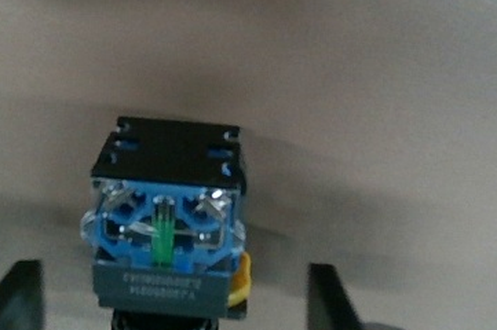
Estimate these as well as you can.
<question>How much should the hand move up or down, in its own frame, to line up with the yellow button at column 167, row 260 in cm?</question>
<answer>Up: 2.5cm.</answer>
